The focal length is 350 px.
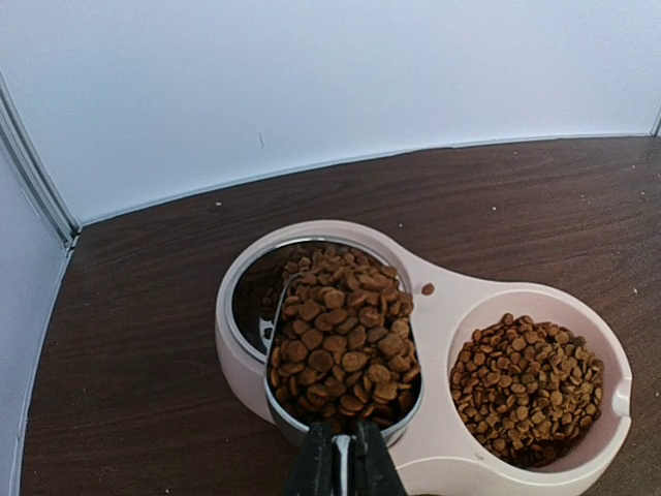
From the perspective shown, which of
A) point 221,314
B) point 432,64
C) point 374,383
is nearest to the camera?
point 374,383

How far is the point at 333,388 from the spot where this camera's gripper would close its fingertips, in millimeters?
20

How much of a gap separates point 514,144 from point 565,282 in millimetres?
271

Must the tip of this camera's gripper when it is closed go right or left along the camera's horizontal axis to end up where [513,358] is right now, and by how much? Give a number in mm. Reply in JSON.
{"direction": "right", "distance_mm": 109}

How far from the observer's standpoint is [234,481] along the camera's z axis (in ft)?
0.603

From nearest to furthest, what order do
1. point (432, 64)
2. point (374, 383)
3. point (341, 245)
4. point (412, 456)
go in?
point (374, 383), point (412, 456), point (341, 245), point (432, 64)

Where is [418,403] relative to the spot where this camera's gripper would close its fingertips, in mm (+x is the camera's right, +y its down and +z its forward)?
(25, -5, 13)

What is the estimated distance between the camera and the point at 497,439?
17.8 centimetres

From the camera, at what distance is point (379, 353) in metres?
0.120

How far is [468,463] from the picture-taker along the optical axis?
143 mm

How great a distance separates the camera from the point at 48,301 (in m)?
0.293

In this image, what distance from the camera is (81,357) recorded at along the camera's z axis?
24.6cm

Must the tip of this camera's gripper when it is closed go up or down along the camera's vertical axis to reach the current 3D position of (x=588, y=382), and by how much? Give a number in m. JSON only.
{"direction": "down", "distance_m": 0.026}

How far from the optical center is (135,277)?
310 millimetres

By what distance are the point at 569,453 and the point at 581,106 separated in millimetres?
574

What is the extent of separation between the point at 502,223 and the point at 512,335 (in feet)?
0.538

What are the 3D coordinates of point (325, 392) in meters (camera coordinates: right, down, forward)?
(-0.005, 0.044, 0.109)

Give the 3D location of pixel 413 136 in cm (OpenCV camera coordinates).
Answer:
(10.2, -16.8, 45.2)

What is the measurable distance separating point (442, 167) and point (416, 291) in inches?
9.72

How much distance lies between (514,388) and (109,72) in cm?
47.9

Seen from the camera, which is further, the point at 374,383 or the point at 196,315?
the point at 196,315

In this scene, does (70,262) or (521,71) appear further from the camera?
(521,71)

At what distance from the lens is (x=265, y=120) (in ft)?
1.291

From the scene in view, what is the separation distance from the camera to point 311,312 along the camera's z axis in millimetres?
135

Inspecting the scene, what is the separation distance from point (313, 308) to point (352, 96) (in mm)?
342

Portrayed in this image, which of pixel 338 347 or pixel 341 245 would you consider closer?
pixel 338 347

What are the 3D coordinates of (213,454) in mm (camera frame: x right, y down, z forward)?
(-84, 130, 196)
